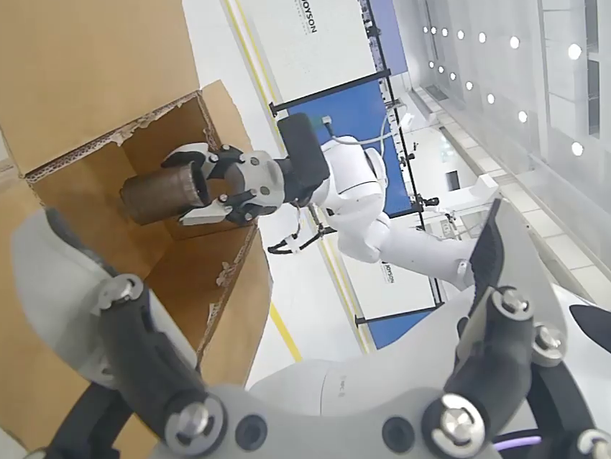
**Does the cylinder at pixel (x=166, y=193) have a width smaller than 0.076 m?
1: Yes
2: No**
1

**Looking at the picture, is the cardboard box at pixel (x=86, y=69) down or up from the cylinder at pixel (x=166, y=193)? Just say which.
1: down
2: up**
2

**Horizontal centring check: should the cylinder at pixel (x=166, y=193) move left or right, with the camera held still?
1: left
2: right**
2

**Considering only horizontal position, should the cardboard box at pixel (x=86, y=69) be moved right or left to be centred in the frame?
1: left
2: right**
2

